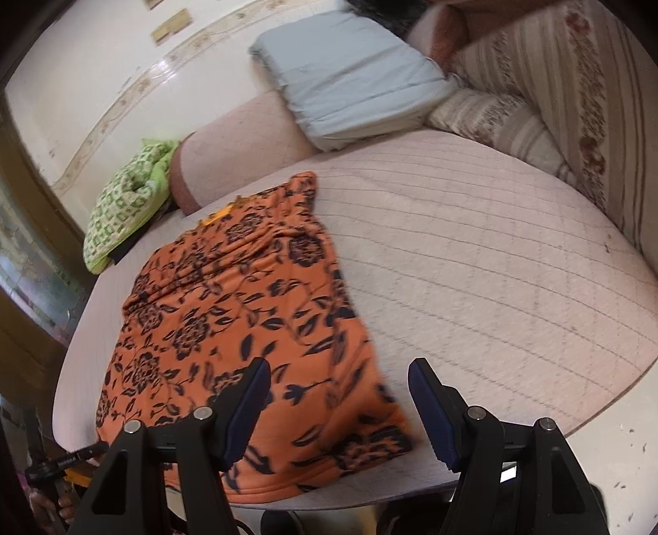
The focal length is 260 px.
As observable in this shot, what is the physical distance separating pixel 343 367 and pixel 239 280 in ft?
0.729

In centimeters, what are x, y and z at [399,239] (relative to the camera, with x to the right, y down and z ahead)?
(8.3, -3.4, 30.0)

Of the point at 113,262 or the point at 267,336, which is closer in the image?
the point at 267,336

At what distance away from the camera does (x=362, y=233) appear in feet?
1.092

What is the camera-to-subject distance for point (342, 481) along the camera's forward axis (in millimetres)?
156

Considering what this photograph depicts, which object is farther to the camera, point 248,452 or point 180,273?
point 180,273

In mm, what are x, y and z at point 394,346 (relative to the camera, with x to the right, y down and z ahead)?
(56, 67, 211)

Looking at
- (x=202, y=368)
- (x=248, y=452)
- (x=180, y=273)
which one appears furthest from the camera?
(x=180, y=273)

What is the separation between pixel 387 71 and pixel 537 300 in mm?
563

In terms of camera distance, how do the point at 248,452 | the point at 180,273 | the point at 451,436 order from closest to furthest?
the point at 451,436 < the point at 248,452 < the point at 180,273

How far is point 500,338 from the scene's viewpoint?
17.5cm

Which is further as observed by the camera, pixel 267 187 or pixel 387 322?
pixel 267 187

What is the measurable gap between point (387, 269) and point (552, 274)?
17.8 cm

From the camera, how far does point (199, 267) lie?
0.409 meters

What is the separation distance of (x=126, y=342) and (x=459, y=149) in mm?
706

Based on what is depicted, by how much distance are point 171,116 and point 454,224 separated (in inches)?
43.19

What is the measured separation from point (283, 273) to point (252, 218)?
0.571ft

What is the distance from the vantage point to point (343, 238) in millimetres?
339

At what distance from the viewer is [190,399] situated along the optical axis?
23.3 centimetres

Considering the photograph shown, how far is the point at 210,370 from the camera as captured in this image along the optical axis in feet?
0.832

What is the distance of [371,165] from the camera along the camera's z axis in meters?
0.461

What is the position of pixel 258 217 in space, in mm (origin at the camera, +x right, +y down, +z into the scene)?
(-125, -91, 450)

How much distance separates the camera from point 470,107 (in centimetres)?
41.0
